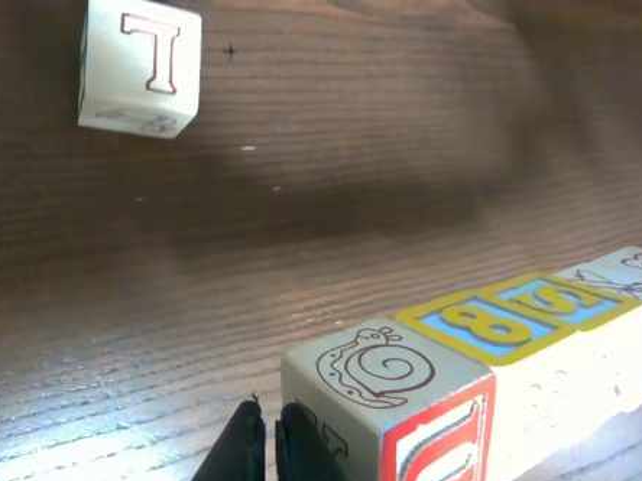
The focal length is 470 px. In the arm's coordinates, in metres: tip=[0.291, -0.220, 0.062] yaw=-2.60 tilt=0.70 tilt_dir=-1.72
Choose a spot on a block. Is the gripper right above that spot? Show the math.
Block: pixel (142, 35)
Going straight down, the gripper lands at: (170, 372)
Error right in the picture: about -0.019 m
Error up in the picture: about 0.097 m
Picture right, in the arm's axes = (cos(yaw), sin(yaw)) = (cos(-2.60), sin(-2.60)) = (-0.857, -0.516)
Picture up, in the arm's axes = (-sin(yaw), cos(yaw)) = (0.516, -0.857)
Move = error right * picture right + error up * picture up = -0.019 * (-0.857, -0.516) + 0.097 * (0.516, -0.857) = (0.066, -0.073) m
New position = tip + move = (0.291, -0.220) + (0.066, -0.073) = (0.357, -0.293) m
Distance to move = sqrt(0.066^2 + (-0.073)^2) = 0.098 m
Lined up (within 0.02 m)? 0.098 >= 0.02, so no
